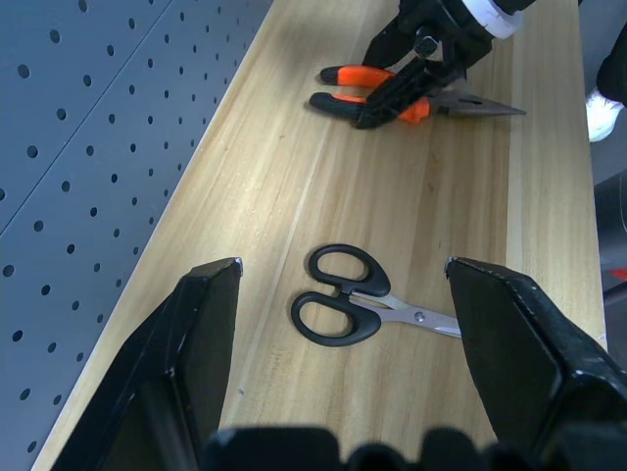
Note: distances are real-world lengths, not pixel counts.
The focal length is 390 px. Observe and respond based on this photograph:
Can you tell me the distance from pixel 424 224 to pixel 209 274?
21.6 centimetres

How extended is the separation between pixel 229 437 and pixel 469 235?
9.78 inches

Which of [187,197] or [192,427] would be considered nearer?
[192,427]

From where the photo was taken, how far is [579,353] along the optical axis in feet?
0.21

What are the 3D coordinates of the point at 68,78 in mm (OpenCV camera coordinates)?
(-119, -78, 187)

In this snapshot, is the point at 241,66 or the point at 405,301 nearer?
the point at 405,301

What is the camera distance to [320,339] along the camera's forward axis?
0.23 m

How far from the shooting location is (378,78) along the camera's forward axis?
0.31m

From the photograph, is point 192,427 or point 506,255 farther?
point 506,255

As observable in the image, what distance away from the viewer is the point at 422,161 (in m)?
0.30

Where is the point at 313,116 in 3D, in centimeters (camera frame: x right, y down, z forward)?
(0.0, -10.2, 32.4)

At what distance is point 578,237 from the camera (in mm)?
263

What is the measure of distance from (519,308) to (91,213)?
227mm

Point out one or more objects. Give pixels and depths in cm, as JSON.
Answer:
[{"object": "scissors", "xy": [343, 308], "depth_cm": 24.0}]

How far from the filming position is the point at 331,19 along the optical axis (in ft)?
1.25

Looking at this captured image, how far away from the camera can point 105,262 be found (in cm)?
24.2

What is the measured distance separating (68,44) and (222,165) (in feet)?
0.46

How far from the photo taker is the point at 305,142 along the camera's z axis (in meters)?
0.31
